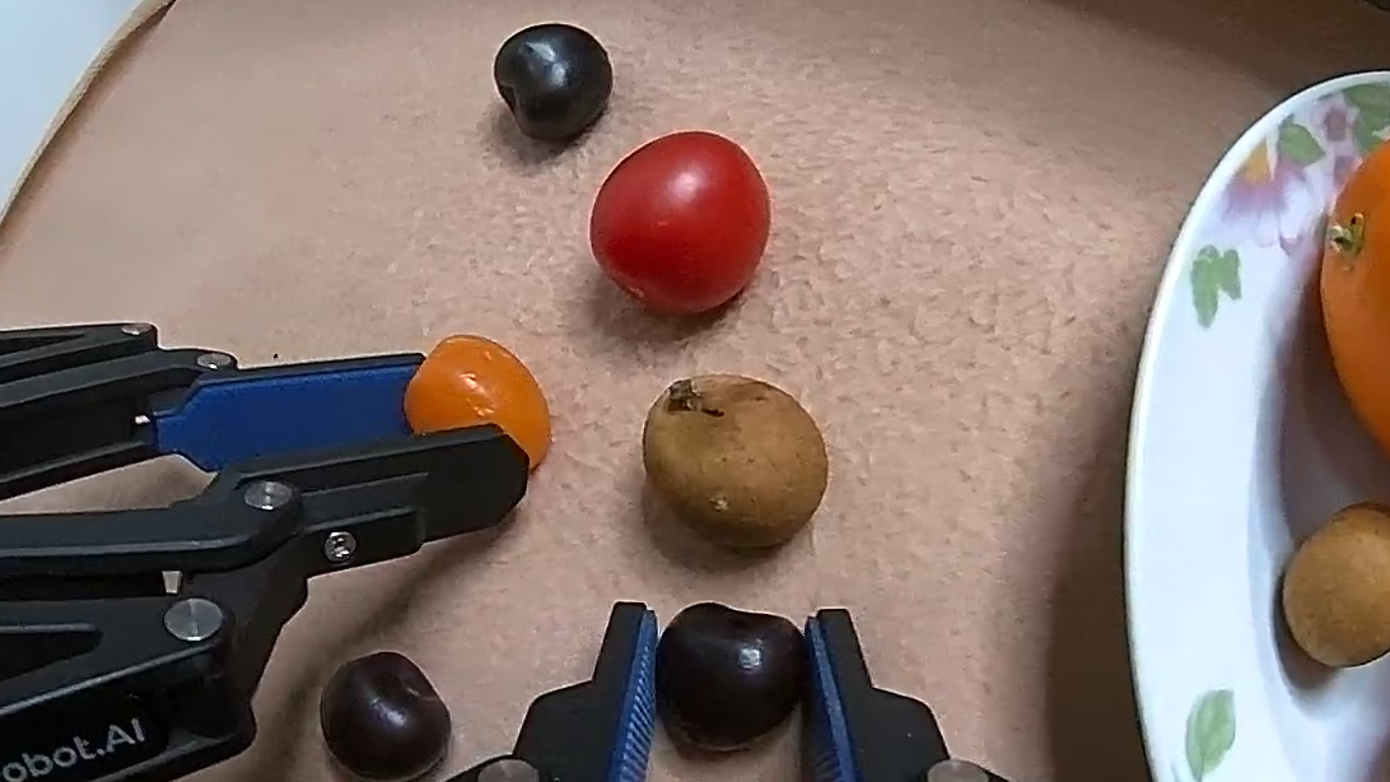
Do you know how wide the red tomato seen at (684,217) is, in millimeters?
31 mm
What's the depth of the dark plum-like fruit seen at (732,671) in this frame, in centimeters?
11.4 cm
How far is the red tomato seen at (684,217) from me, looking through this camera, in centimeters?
13.0 cm
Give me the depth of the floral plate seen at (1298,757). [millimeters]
89 mm
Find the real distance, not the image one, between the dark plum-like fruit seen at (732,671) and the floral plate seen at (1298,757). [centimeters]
9.2 cm
